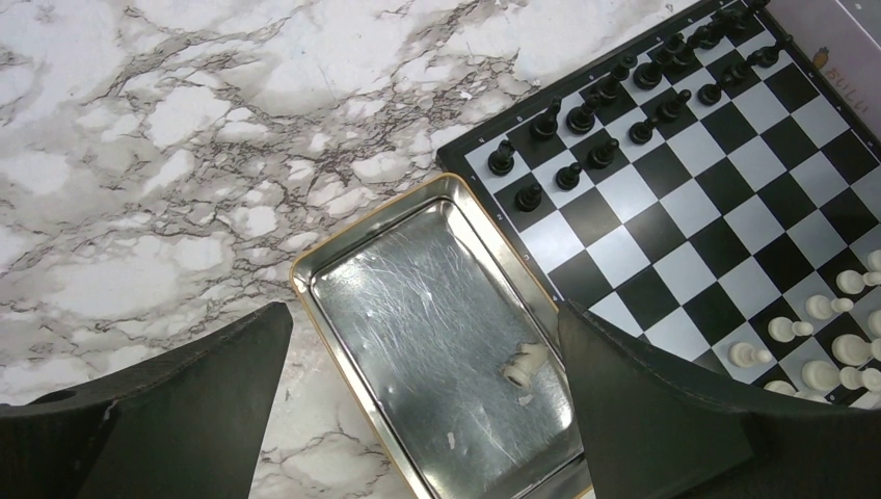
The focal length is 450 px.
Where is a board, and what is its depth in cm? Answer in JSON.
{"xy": [698, 234], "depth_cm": 30.0}
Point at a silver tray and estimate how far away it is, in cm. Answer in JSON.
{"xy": [426, 301], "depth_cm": 29.5}
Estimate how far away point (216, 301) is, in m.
0.292
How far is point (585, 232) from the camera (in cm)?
29.6
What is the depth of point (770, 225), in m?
0.304
